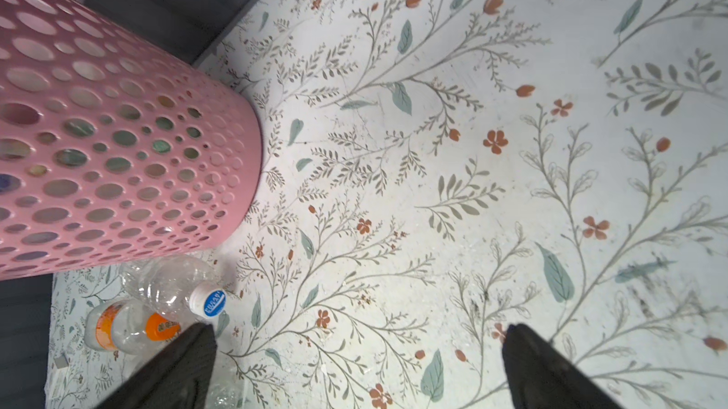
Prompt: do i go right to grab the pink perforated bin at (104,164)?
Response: Nope

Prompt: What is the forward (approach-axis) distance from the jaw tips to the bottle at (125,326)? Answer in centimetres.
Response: 18.9 centimetres

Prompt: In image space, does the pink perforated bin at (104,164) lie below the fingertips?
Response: Nope

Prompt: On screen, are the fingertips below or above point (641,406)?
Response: Above

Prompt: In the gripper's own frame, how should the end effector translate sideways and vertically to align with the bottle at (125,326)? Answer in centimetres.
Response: 27.8 centimetres left and 24.0 centimetres down

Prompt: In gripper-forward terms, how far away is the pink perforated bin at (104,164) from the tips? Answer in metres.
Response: 0.141 metres

